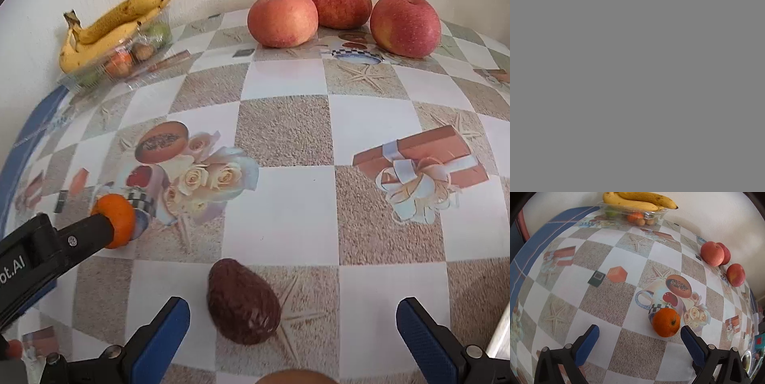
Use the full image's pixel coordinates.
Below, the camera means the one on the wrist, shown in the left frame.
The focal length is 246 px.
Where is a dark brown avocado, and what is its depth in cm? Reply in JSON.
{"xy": [242, 306], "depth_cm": 9.7}
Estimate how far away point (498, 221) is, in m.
0.13
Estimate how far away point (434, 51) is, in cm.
20.2
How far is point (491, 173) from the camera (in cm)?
13.7
